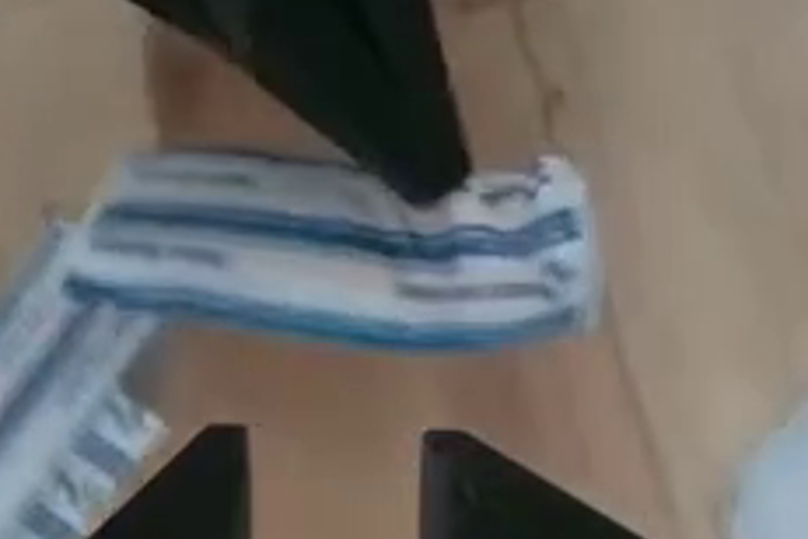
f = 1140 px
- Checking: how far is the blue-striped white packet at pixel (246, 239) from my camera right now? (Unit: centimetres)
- Around 18.6 cm.
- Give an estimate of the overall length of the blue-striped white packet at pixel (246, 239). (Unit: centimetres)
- Around 8.5 cm.
